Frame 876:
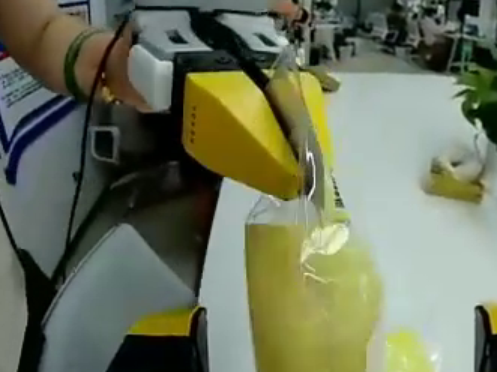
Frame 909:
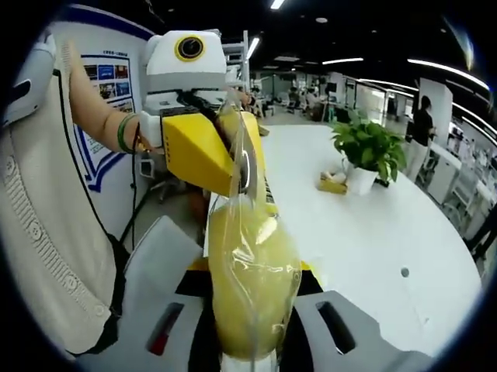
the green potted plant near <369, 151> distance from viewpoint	1.6 ft
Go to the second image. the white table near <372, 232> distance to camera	1.4 ft
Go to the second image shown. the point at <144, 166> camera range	5.3 ft
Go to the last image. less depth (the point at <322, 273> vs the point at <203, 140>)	the point at <203, 140>
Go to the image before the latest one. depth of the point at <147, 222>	6.4 ft
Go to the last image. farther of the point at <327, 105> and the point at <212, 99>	the point at <327, 105>
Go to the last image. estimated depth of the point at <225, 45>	5.0 ft
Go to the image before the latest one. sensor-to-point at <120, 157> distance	6.3 ft
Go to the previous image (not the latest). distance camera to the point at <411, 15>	15.9 ft
